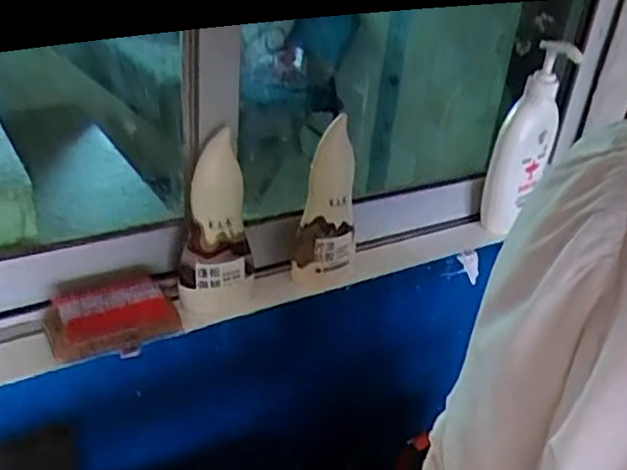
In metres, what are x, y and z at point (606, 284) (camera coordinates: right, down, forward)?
(0.097, 0.017, 0.212)

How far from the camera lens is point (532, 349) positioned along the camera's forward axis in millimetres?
229

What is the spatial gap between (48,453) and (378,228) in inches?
16.67

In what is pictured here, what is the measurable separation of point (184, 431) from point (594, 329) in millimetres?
555

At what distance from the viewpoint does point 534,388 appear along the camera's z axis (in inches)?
9.13

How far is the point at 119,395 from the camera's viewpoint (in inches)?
24.00

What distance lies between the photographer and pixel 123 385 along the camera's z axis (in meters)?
0.61

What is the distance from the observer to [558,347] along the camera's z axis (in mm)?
224

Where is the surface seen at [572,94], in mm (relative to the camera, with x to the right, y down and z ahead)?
(350, -190, 865)

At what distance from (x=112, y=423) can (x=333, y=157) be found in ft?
1.12

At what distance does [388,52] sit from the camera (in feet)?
8.15

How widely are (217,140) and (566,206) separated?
0.41 meters

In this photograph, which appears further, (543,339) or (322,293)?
(322,293)

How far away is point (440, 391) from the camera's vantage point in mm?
899

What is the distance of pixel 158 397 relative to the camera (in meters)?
0.64

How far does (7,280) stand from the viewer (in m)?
0.60

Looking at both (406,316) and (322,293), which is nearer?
(322,293)

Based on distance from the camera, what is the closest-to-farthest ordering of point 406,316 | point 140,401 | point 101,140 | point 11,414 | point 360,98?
point 11,414 < point 140,401 < point 406,316 < point 101,140 < point 360,98

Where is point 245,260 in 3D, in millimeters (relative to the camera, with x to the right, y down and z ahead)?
(-67, 25, 626)

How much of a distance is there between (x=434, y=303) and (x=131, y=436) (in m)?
0.39

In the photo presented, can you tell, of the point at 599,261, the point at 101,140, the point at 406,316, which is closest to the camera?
the point at 599,261

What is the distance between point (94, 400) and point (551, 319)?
1.596 ft

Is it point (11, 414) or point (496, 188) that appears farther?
point (496, 188)
